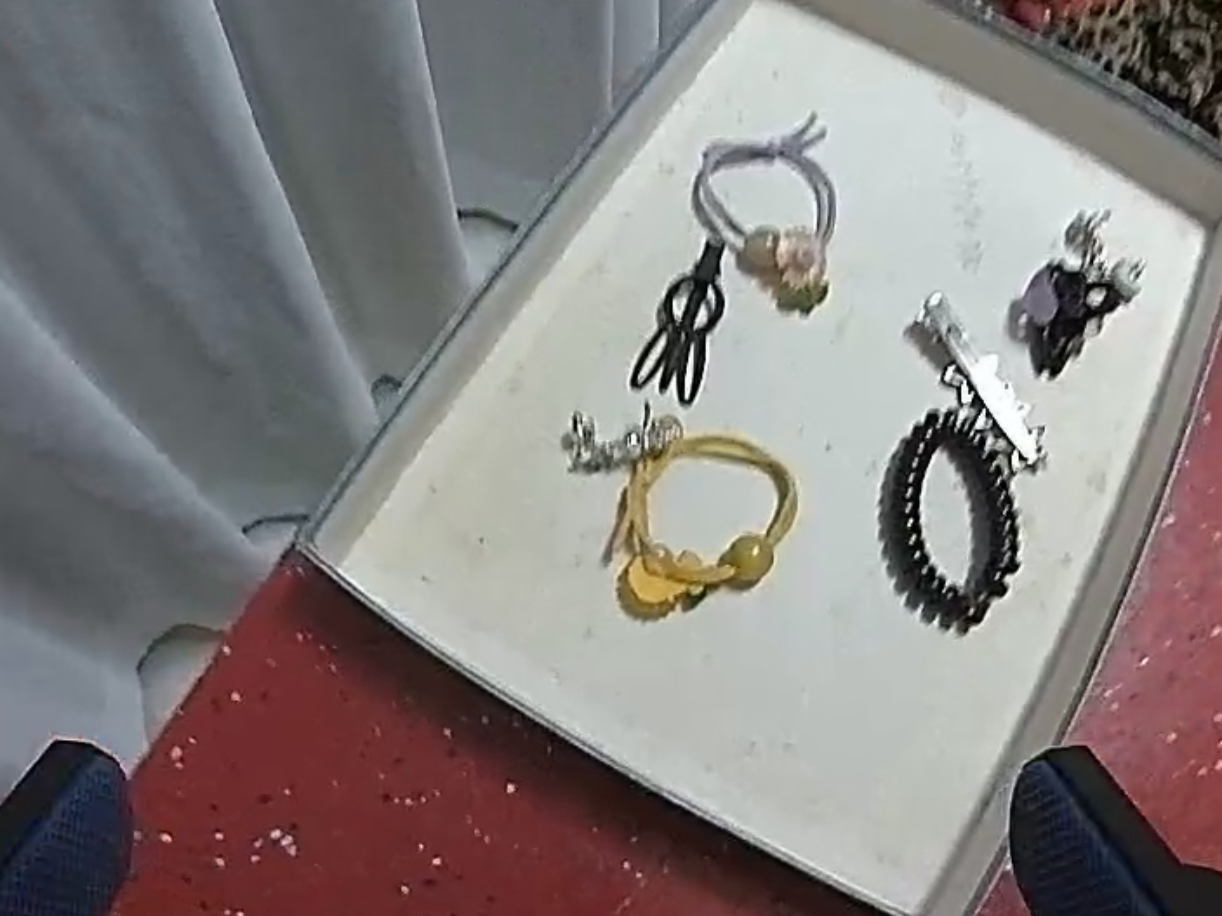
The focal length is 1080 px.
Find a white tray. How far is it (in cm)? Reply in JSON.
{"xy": [852, 736], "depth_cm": 29.5}
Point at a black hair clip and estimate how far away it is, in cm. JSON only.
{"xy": [689, 313], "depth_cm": 34.1}
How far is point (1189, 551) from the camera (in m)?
0.313
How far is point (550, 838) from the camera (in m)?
0.290
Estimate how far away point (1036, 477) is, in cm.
32.1
